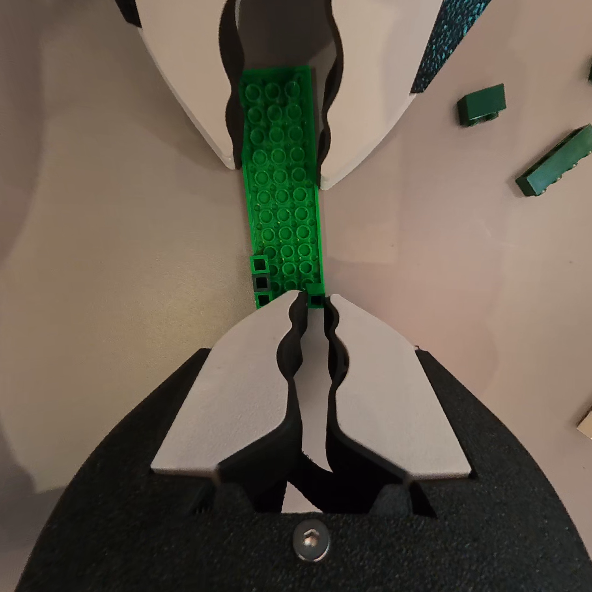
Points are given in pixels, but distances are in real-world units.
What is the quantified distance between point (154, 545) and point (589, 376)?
0.716 feet

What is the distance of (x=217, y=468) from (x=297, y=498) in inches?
6.00

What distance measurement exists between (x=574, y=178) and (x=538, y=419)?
0.128 m

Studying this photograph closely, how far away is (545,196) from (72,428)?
27.2 cm

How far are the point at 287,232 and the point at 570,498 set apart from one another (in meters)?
0.235

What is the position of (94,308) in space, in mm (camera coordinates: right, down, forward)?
(-100, 7, 165)

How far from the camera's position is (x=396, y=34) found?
8.5 cm

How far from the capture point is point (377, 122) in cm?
10.6

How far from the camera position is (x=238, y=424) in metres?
0.071

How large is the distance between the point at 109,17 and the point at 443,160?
15.0 centimetres

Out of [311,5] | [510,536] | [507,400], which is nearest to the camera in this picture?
[510,536]

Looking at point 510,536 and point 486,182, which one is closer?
point 510,536

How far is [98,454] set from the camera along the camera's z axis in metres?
0.065

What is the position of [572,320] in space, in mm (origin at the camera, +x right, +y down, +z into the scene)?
(146, 13, 158)

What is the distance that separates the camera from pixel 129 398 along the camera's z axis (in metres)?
0.174

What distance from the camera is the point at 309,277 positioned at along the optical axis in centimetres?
15.2

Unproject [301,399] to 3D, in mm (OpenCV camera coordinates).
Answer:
(4, 58, 172)

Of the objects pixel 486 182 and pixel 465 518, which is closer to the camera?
pixel 465 518

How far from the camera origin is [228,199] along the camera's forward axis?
6.03 inches

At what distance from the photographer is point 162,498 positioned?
2.25 inches

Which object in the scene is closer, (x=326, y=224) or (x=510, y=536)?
(x=510, y=536)

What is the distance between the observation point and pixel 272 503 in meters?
0.182

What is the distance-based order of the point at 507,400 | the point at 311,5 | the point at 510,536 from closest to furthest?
the point at 510,536 < the point at 311,5 < the point at 507,400
